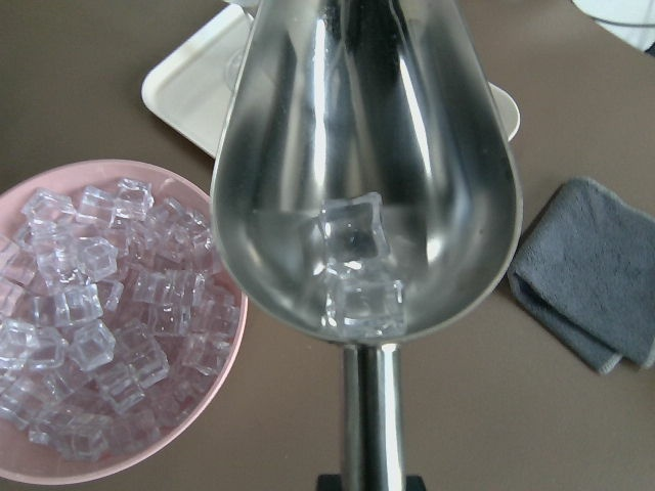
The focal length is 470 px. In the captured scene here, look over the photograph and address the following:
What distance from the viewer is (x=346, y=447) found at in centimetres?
10.6

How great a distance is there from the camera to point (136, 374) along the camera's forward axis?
1.036 feet

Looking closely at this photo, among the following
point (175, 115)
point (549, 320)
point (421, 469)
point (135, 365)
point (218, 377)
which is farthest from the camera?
point (175, 115)

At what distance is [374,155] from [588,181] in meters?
0.323

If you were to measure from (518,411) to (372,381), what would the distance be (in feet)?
0.964

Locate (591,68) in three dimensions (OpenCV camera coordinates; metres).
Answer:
(0.259, -0.174, 0.467)

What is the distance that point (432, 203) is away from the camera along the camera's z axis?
15.5 centimetres

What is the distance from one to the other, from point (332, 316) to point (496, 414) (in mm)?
272

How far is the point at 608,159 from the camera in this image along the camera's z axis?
43.0cm

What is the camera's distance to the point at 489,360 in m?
0.366

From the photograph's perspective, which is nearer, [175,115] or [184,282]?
[184,282]

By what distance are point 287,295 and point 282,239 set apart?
0.062ft

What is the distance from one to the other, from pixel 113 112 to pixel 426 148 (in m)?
0.391

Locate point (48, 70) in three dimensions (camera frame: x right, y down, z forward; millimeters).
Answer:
(-280, -174, 471)

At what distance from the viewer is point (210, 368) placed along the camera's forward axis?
31.4 cm

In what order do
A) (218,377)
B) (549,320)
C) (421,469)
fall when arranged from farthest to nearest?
(549,320), (421,469), (218,377)

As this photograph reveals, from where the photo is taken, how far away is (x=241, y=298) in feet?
1.006

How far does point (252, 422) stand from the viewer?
35.1 centimetres

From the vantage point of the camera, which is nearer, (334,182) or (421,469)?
(334,182)

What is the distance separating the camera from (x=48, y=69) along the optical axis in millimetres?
471

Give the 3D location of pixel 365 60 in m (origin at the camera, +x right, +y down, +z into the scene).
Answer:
(0.013, -0.065, 0.167)

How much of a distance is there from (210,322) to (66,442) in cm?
11.1
